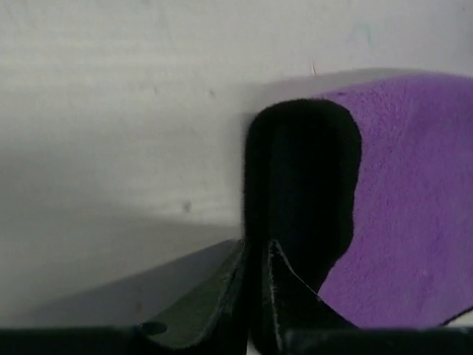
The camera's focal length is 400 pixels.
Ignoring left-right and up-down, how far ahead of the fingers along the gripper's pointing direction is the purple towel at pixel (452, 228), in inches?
2.2 in

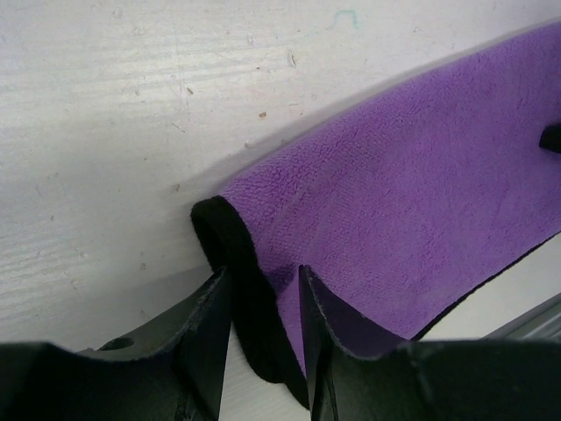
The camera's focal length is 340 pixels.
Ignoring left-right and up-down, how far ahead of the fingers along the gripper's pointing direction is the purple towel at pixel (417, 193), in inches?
2.2 in

